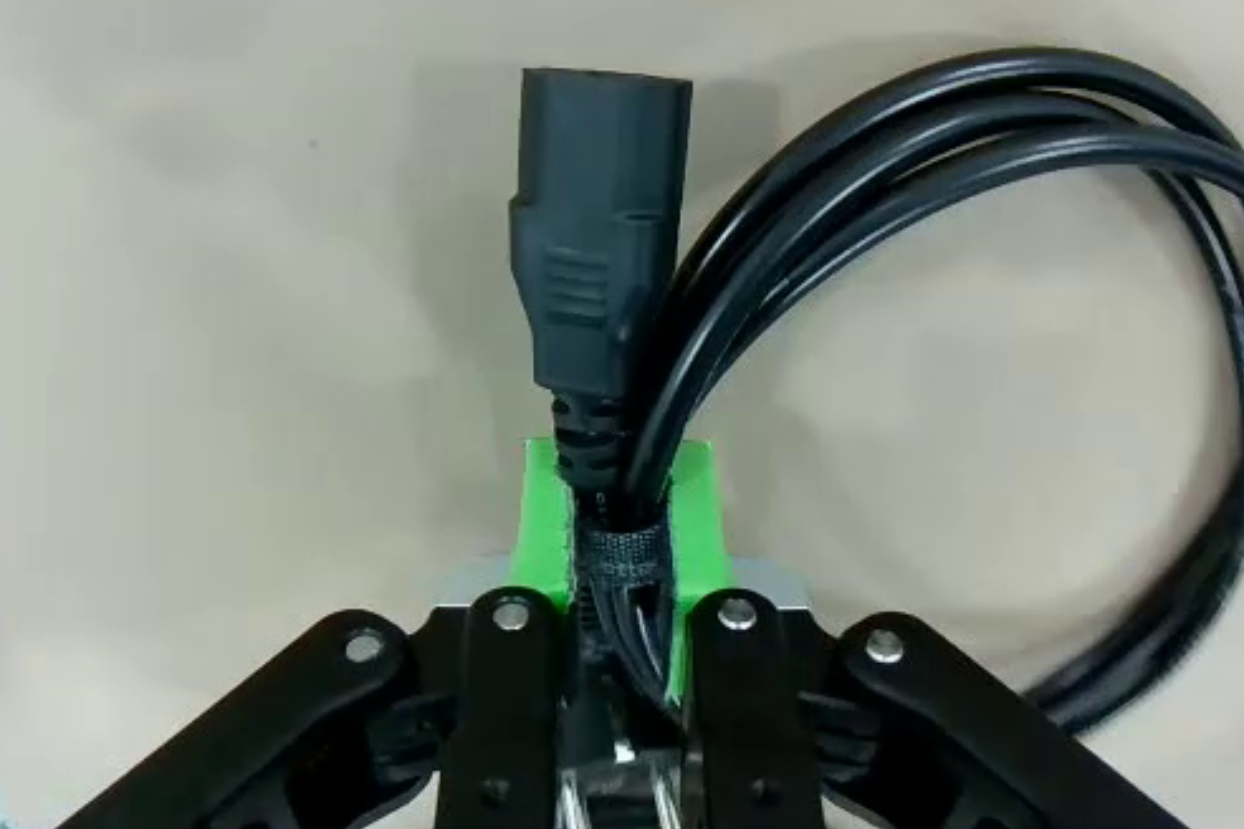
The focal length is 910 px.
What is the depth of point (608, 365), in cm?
12.5
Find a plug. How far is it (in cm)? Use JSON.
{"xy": [603, 231], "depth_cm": 11.6}
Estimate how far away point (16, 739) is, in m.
0.27
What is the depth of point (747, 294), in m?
0.13
